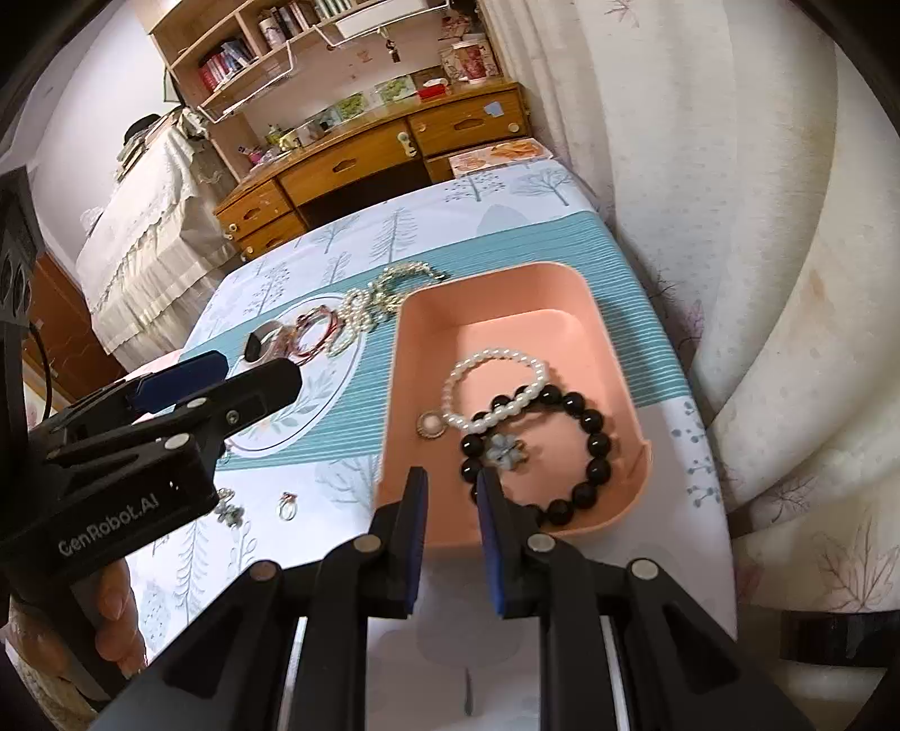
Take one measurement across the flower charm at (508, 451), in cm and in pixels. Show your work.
Actual size ≈ 2.3 cm
Edge pixels: (487, 449), (527, 454)
Apparent size = √((527 − 487)² + (454 − 449)²) = 40 px
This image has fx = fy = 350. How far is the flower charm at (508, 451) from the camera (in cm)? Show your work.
Depth = focal length × actual size / apparent size = 350 × 2.3 / 40 = 20.1 cm
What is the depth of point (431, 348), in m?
0.257
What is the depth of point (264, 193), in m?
0.949
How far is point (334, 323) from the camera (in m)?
0.324
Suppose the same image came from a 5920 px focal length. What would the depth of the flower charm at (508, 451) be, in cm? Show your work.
Depth = focal length × actual size / apparent size = 5920 × 2.3 / 40 = 340.4 cm
